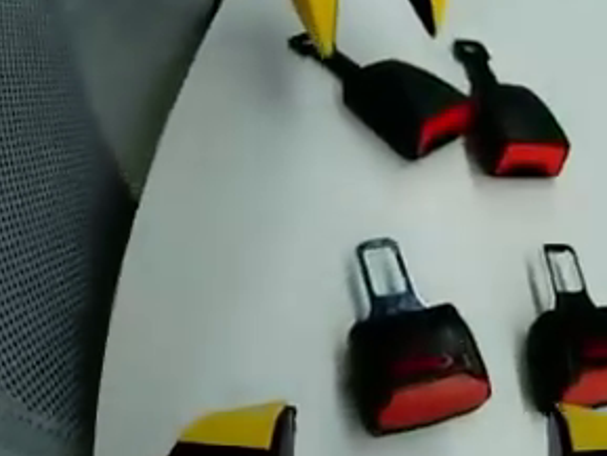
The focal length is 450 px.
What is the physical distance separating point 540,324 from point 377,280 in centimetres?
8.0

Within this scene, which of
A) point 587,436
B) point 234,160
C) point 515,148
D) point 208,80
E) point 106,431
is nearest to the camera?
point 587,436

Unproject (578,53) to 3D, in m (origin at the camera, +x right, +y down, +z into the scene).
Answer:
(0.263, -0.171, 0.351)

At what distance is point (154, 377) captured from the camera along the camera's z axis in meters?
0.192

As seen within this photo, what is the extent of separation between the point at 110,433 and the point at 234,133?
19.1 cm

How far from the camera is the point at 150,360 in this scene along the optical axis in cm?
19.7

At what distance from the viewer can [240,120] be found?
0.287m

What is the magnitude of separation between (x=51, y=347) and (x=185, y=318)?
72 millimetres

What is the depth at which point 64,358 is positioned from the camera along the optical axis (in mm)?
192

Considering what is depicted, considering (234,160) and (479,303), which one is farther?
(234,160)

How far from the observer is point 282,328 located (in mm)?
206

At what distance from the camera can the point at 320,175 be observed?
0.259 metres

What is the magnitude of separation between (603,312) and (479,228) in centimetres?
8.7

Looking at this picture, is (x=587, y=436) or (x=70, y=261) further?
(x=70, y=261)

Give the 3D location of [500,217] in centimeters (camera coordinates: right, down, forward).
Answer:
(11.3, -0.5, 23.9)

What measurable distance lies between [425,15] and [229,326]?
211mm

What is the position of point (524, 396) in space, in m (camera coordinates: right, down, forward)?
(0.098, 0.081, 0.179)

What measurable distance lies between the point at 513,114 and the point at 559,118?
81 millimetres

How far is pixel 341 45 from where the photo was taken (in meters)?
0.340

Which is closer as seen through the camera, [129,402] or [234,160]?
[129,402]

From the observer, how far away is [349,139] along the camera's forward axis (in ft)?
0.905

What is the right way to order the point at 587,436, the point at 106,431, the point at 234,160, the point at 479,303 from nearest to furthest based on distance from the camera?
the point at 587,436 < the point at 106,431 < the point at 479,303 < the point at 234,160

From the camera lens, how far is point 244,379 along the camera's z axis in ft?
0.630
